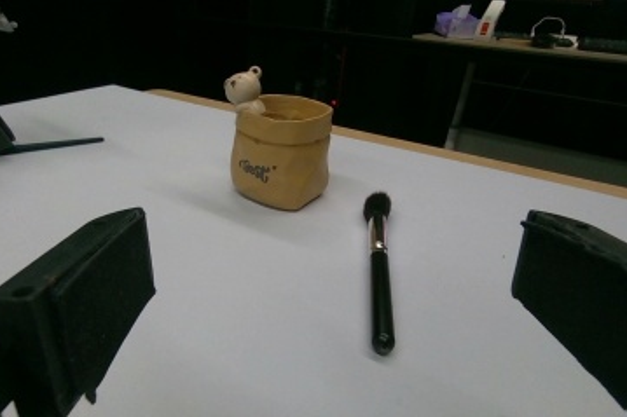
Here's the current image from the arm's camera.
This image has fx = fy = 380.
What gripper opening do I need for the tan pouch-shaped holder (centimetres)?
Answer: 7.7 centimeters
